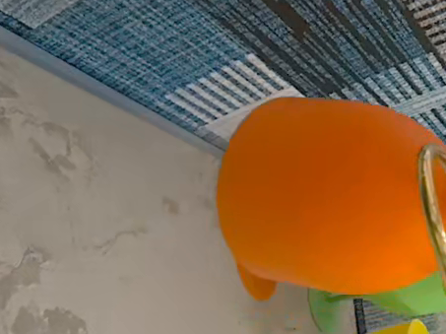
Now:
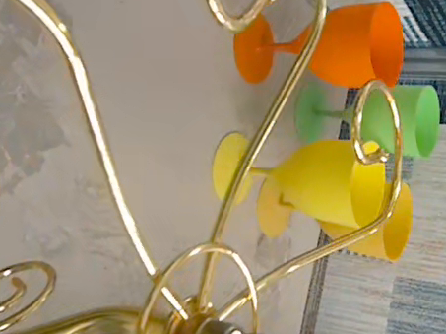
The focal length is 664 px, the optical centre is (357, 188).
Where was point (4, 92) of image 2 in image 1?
out of view
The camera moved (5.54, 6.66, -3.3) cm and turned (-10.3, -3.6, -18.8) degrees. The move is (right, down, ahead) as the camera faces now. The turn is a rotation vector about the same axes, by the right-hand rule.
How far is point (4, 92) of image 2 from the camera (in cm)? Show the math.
In image 1: out of view, so can't triangulate
Depth by eye ≈ 48.4 cm
